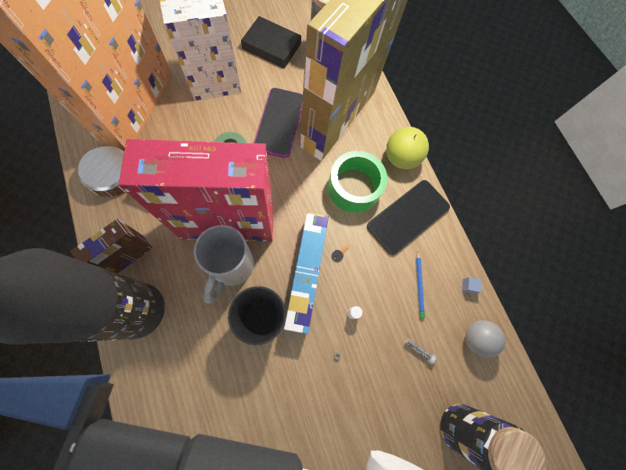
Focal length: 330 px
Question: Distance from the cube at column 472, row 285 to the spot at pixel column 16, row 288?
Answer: Somewhere around 58.6 centimetres.

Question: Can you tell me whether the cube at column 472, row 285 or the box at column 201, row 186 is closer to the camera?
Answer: The box, I think.

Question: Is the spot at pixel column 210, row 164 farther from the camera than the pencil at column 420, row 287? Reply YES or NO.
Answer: NO

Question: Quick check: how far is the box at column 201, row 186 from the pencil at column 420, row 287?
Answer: Straight line: 39.3 centimetres.

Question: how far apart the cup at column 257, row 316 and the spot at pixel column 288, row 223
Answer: ~16.7 centimetres

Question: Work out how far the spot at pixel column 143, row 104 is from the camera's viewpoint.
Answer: 60.1 centimetres, roughly.

